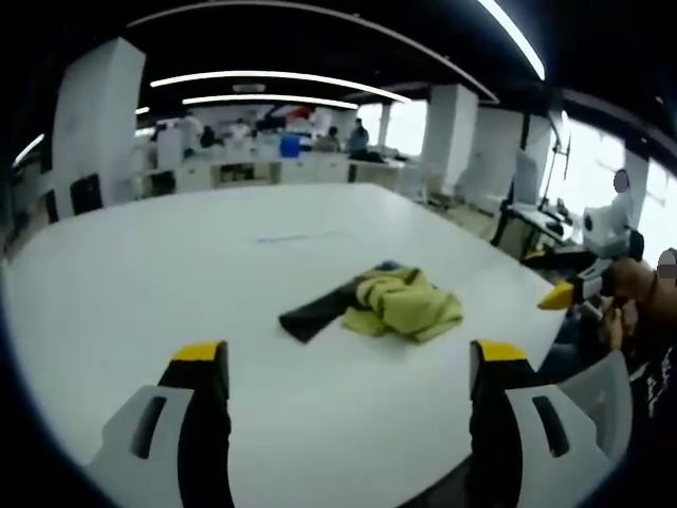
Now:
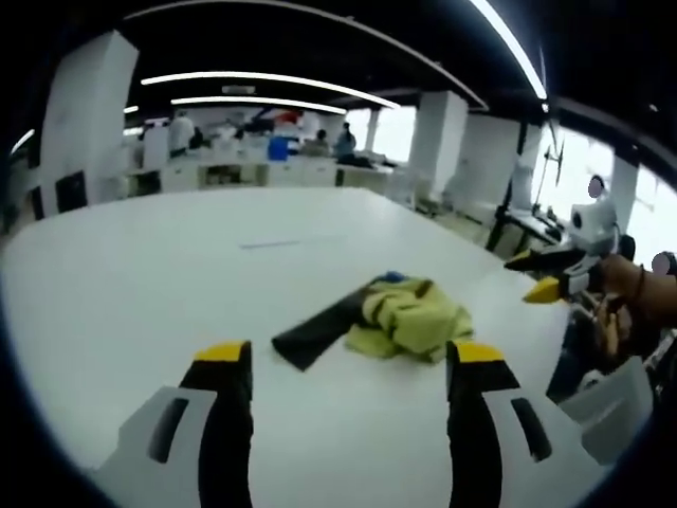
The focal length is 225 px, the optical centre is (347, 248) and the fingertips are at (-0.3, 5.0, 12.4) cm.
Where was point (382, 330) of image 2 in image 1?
[373, 312]
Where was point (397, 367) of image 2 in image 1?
[387, 345]
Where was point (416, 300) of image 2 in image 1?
[403, 285]
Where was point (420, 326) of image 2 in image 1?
[405, 308]
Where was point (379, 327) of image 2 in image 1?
[370, 309]
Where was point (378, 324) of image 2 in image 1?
[369, 306]
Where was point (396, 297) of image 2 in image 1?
[384, 283]
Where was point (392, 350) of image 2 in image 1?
[382, 329]
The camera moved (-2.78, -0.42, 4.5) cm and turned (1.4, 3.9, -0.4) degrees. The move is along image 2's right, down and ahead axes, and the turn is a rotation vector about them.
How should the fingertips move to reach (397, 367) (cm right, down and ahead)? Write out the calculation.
Match in image 1: (387, 345)
Lens distortion: too large to triangulate
Estimated depth ≈ 24.6 cm
Right of the camera ≈ 6.2 cm
Down from the camera ≈ 14.8 cm
Offset = (right, down, depth) - fingertips = (6.2, 14.8, 24.6) - (-0.3, 5.0, 12.4) = (6.5, 9.8, 12.2) cm
If I closed now, would that point be between the fingertips? no
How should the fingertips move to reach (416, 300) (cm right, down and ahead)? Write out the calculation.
Match in image 1: (403, 285)
Lens distortion: small
With the camera's turn undone = (403, 285) rotated by (-1.4, -3.9, 0.4) degrees = (387, 290)
Disparity in x = 387 - 416 = -29 px
Pixels from centre = 387 - 347 = 40 px
Depth = (focal length × move right - pixels from centre × move ahead) / disparity = (225 × (-2.78) - 40 × 4.5) / (-29) = (-625.5 - 180) / (-29) = -805.5 / (-29) = 27.8 cm
Right of the camera ≈ 9.0 cm
Down from the camera ≈ 6.7 cm
Offset = (right, down, depth) - fingertips = (9.0, 6.7, 27.8) - (-0.3, 5.0, 12.4) = (9.3, 1.7, 15.4) cm
If I closed now, would that point be between the fingertips? no
